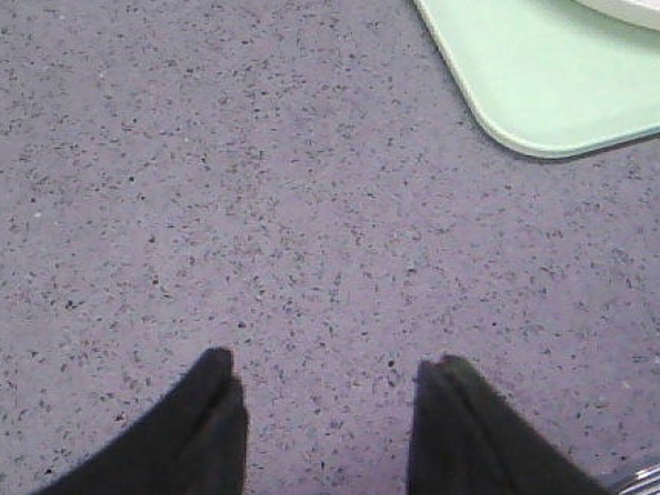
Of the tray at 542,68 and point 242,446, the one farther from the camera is the tray at 542,68.
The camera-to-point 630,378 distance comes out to 28.7 cm.
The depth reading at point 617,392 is 28.4 cm.
